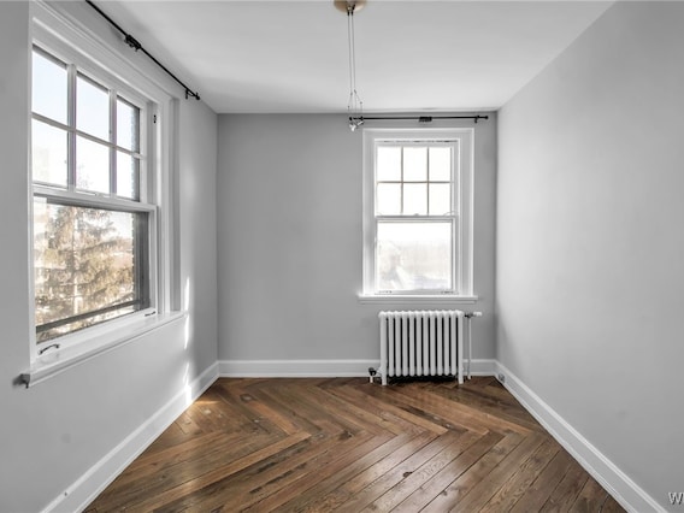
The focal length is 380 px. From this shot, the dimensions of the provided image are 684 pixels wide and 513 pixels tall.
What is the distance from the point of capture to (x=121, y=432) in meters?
2.26

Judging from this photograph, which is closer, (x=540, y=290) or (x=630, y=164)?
(x=630, y=164)

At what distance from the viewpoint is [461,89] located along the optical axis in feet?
9.99

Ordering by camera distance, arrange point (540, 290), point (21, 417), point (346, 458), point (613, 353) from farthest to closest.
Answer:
point (540, 290)
point (346, 458)
point (613, 353)
point (21, 417)

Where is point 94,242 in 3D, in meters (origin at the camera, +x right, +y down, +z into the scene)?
(-1.41, -0.08, 2.22)

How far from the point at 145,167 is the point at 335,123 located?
5.70 ft

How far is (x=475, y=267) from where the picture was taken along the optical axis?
12.0 feet

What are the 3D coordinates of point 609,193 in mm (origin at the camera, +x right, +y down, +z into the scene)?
(1428, -337, 1961)

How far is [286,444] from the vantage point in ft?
8.10

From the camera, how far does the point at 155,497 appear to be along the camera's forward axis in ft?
6.54

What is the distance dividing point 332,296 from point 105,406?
2031 millimetres

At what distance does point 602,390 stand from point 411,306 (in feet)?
5.91

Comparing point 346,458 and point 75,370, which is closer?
point 75,370

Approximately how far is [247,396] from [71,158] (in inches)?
86.1

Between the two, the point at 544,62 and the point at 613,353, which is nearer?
the point at 613,353

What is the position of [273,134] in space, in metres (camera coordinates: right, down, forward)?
(-0.65, -1.18, 3.66)

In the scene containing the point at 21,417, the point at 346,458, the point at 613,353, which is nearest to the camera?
the point at 21,417

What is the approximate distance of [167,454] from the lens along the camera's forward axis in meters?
2.39

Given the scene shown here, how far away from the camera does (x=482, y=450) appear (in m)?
2.35

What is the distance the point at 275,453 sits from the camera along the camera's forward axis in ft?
7.80

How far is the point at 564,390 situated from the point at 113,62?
3.42 metres

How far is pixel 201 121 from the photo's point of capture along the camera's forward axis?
3.35 metres

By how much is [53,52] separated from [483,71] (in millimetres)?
2605
